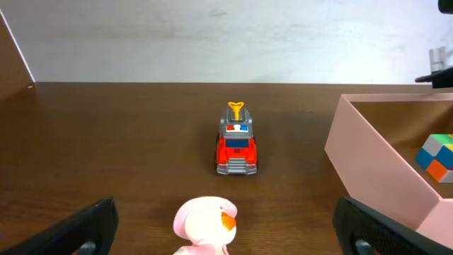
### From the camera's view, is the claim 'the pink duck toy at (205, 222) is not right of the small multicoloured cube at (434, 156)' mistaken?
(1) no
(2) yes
(1)

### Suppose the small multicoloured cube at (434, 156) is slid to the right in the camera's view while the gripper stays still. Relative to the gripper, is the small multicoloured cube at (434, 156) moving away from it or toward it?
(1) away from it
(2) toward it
(1)

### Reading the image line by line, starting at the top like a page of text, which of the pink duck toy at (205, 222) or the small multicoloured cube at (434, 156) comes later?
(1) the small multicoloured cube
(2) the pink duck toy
(2)

